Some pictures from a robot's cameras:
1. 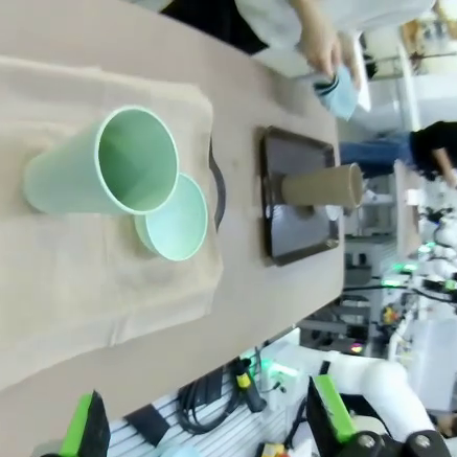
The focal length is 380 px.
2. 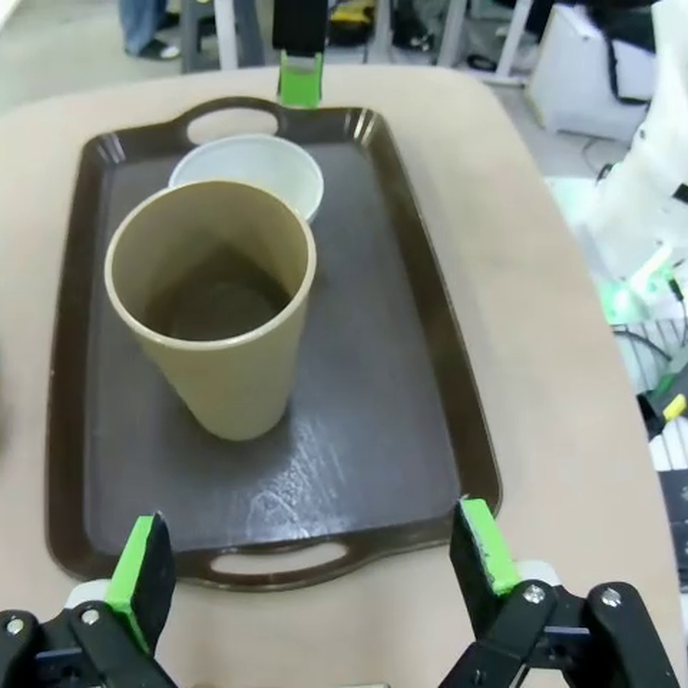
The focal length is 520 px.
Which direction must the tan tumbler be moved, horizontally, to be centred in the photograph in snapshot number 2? right
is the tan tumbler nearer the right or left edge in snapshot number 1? right
